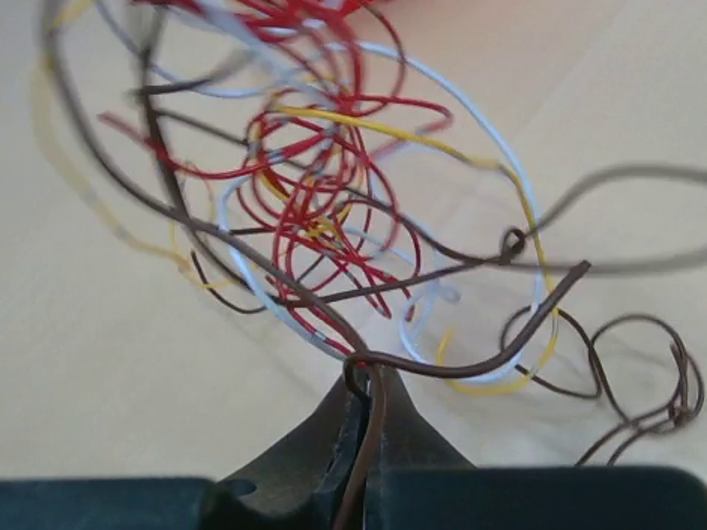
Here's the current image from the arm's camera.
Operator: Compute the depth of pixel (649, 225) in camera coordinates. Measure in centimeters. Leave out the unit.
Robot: 22.2
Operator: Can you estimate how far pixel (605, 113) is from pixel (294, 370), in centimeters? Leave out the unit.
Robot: 17.2
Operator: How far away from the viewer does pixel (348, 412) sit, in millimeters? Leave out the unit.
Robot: 105
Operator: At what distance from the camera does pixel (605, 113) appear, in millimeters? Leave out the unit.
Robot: 253
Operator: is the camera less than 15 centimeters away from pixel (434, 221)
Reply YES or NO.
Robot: NO.
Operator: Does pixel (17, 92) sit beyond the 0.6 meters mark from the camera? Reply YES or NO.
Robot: NO.
